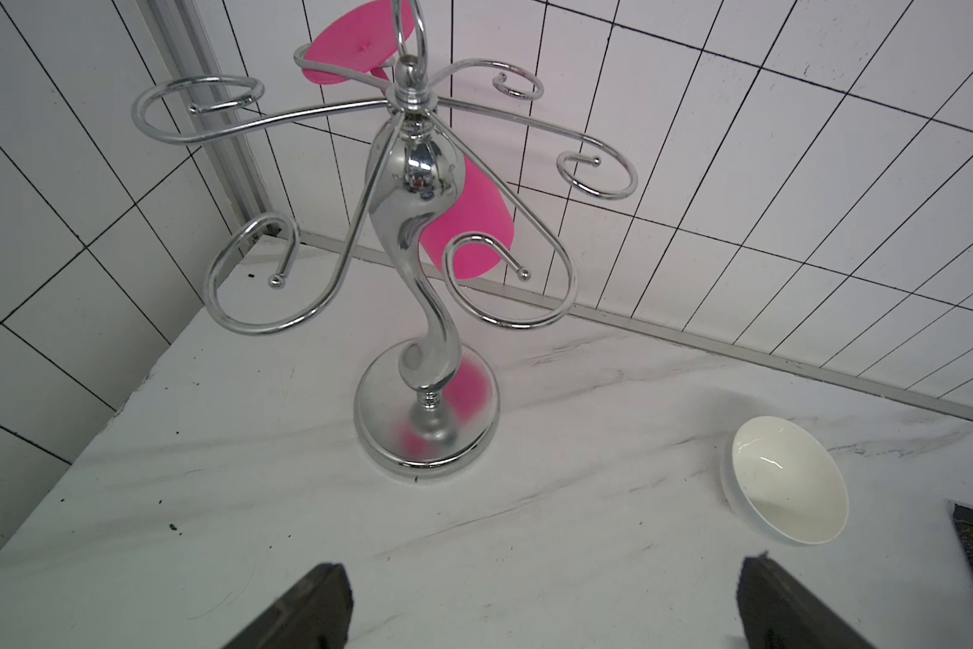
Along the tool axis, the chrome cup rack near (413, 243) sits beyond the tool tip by 195 mm.
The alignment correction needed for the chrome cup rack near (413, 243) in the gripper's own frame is 73 mm left and 24 mm up.
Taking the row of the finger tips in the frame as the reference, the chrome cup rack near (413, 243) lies above it.
